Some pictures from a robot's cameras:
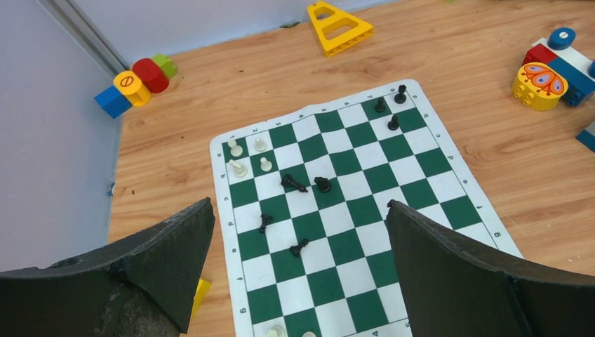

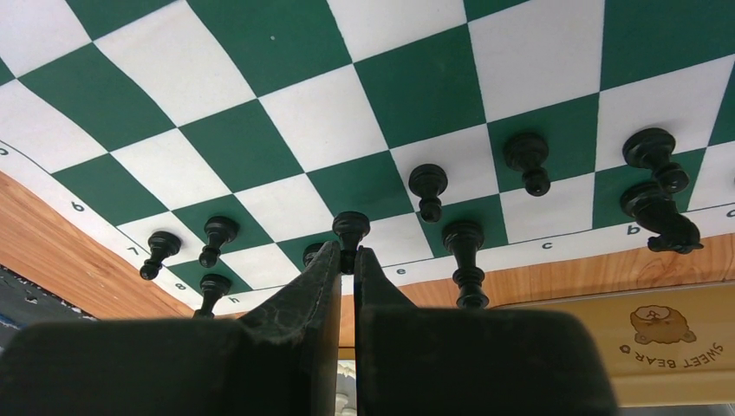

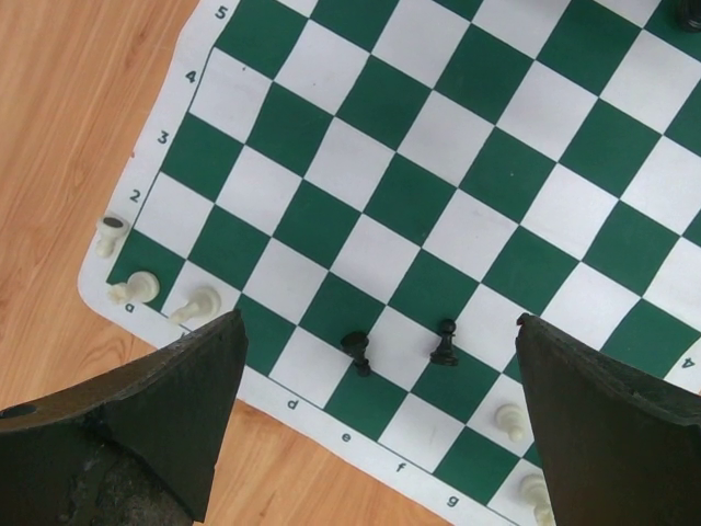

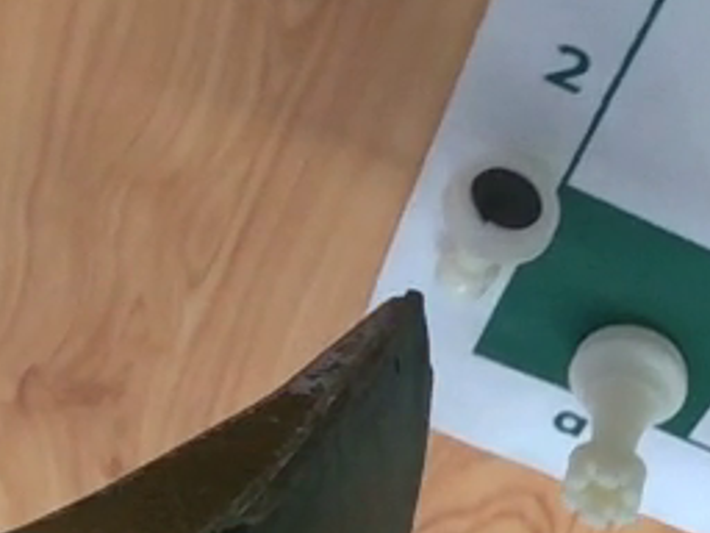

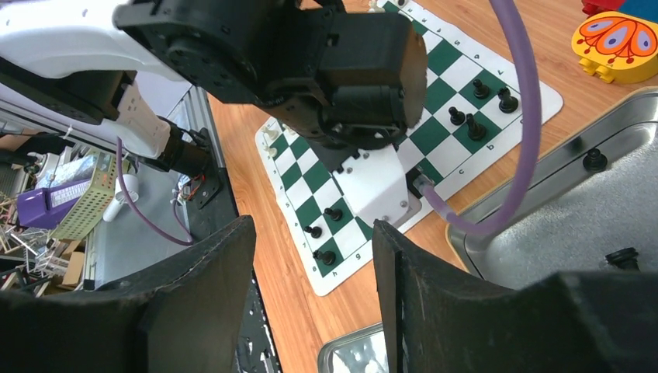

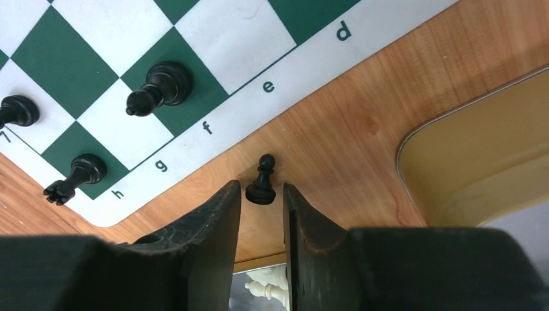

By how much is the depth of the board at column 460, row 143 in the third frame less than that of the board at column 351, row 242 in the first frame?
5.1 inches
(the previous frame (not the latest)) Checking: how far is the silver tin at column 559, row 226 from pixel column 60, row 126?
39.4 inches
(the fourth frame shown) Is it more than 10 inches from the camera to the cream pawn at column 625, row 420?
no
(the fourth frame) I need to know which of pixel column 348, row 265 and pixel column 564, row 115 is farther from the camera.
pixel column 348, row 265
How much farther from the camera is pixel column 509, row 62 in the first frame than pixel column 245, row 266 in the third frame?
7.6 inches
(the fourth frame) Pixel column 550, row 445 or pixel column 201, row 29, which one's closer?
pixel column 201, row 29
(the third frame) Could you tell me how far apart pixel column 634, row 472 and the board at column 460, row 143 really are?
7.6 inches
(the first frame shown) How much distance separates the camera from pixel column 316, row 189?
16.1 inches
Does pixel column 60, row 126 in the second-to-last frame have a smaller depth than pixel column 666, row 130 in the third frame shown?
no
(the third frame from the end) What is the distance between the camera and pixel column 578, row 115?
6.2 inches
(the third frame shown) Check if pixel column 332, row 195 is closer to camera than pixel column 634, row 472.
no
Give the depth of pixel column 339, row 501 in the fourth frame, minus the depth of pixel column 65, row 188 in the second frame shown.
-2.8 inches
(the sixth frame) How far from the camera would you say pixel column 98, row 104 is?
5.3 inches
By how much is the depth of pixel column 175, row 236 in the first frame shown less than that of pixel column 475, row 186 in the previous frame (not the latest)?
9.1 inches
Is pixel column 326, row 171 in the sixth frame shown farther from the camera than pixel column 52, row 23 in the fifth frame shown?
no
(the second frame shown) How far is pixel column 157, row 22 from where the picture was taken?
4.5 inches
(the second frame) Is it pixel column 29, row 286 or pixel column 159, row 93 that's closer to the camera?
pixel column 159, row 93
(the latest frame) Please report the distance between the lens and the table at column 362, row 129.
5.1 inches
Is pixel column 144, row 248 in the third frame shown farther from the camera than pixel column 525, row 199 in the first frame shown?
no
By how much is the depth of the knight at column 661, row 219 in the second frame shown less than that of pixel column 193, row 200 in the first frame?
11.3 inches
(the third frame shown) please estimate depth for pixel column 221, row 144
10.4 inches
